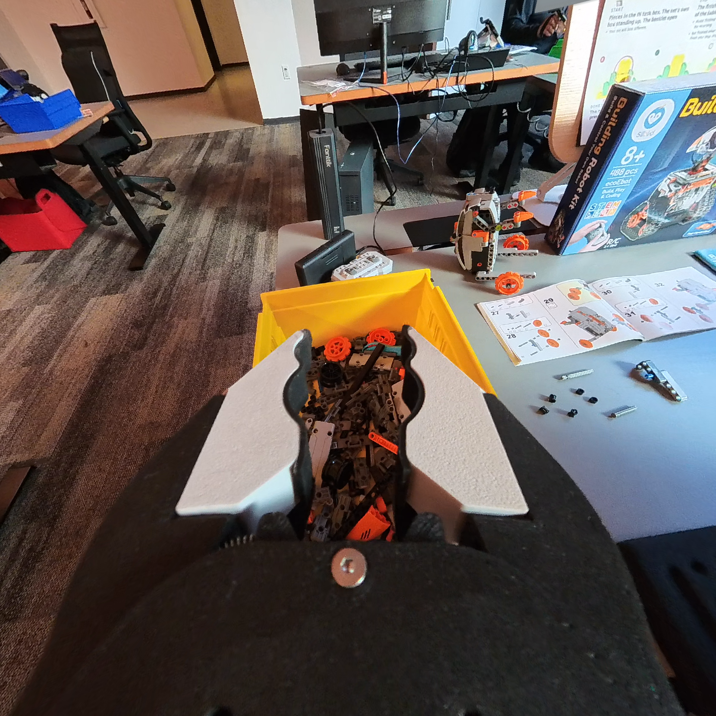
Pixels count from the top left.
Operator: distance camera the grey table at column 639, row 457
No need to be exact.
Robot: About 32cm.
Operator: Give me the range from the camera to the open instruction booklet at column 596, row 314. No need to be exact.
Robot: I'd say 42cm.
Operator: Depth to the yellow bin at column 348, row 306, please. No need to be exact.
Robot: 39cm from the camera.
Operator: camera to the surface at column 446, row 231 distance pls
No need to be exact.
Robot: I'd say 62cm.
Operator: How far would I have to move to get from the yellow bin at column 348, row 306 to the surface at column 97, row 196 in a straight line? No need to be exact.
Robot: About 348cm apart.
